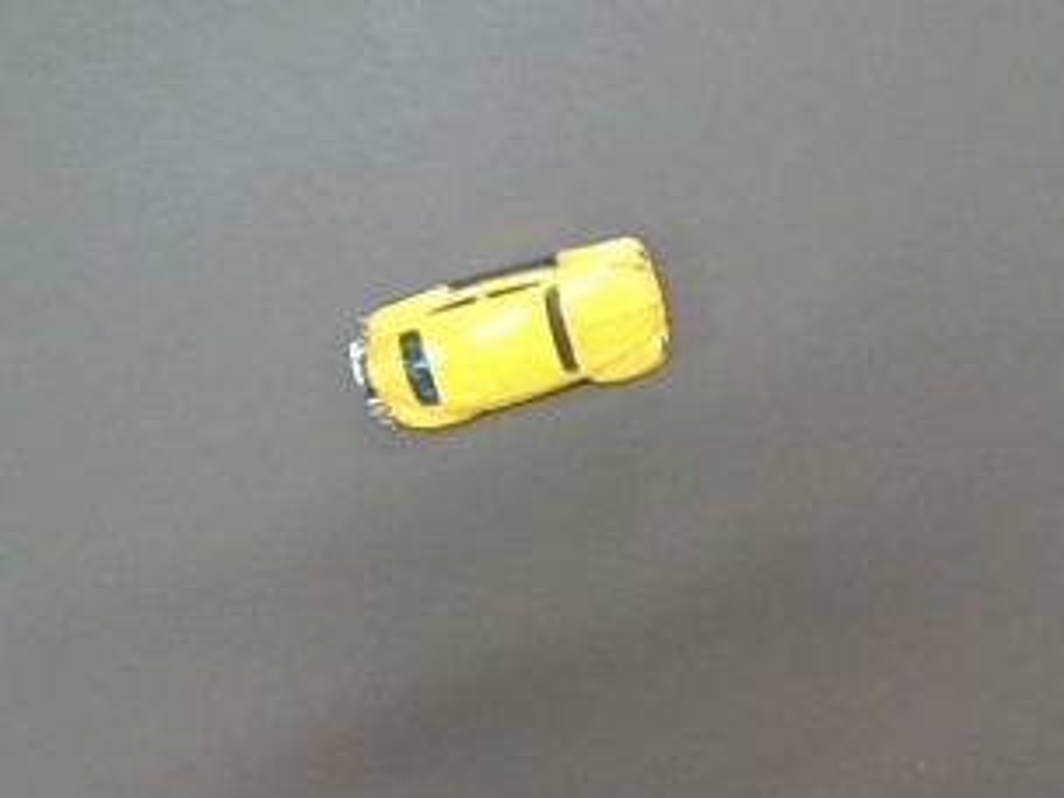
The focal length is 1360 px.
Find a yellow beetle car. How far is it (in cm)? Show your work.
Location: (512, 334)
Edge pixels: (355, 380), (662, 297)
Size in pixels = √((662 - 355)² + (380 - 297)²) = 318 px
True size ≈ 11.1 cm
Distance = focal length × true size / size in pixels = 1360 × 11.1 / 318 = 47.5 cm
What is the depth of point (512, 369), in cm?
46.0
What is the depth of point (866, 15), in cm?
46.4
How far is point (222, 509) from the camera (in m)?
0.497
